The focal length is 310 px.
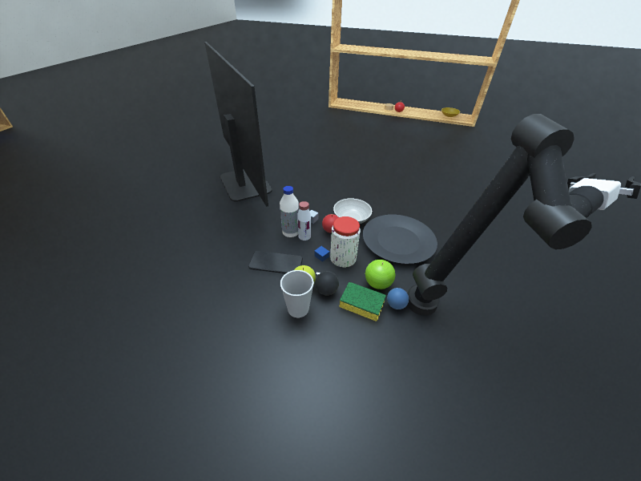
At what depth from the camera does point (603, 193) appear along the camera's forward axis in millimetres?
542

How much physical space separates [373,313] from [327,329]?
0.125m

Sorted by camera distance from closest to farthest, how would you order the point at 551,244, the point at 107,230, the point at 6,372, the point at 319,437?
the point at 551,244 → the point at 319,437 → the point at 6,372 → the point at 107,230

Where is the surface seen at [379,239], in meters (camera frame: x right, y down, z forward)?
(0.199, -0.004, 1.030)

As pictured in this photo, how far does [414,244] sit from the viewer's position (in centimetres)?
101.2

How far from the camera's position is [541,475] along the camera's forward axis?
56.2 centimetres

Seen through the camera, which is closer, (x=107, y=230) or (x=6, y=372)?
(x=6, y=372)

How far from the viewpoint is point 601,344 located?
76.1 centimetres

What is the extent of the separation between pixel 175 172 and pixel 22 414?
964 mm

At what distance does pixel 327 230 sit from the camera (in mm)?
1030

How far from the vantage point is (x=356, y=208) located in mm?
1143

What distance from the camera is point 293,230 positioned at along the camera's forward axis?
1019 millimetres

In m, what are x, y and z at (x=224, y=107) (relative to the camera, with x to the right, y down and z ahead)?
(-0.370, -0.512, 1.179)

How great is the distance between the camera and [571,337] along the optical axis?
0.773 metres

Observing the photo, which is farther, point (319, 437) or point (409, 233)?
point (409, 233)

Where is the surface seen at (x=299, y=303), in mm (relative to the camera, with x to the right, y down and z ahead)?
(-52, 154, 747)

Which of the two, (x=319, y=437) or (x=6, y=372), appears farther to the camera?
(x=6, y=372)

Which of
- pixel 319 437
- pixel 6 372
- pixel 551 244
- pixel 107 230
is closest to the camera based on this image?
pixel 551 244

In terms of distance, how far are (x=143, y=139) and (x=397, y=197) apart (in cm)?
131.1

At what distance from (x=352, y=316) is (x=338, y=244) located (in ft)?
0.669

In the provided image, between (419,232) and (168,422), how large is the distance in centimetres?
87.3

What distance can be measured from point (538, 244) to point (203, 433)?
3.672 ft

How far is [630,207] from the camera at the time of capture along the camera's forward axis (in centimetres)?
120.2
